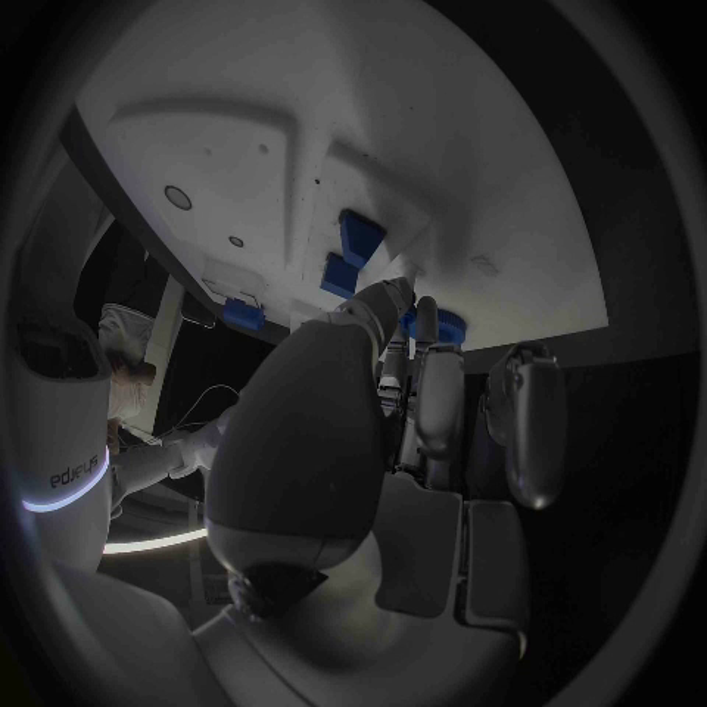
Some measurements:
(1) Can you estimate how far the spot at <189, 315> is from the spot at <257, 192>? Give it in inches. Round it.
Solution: The distance is about 58 inches.
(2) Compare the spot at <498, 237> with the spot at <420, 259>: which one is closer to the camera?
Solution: Pretty sure it's the spot at <498, 237>.
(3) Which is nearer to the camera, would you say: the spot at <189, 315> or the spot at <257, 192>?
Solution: the spot at <257, 192>
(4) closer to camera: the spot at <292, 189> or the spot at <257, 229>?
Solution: The spot at <292, 189> is closest.
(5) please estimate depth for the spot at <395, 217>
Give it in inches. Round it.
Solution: 3 inches.
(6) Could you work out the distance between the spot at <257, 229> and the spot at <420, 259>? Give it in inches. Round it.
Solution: Somewhere around 4 inches.
